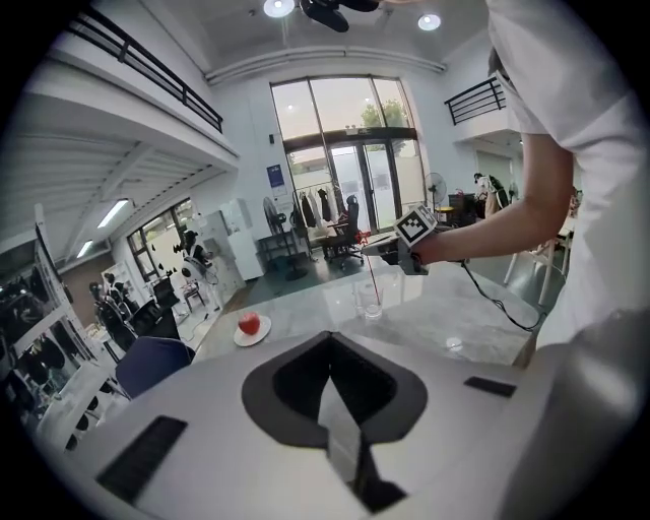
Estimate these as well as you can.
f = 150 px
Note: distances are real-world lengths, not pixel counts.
distance the spot at pixel x=313, y=304 to the spot at pixel x=243, y=195: 3.3 meters
pixel of the cup: x=369, y=302
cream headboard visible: No
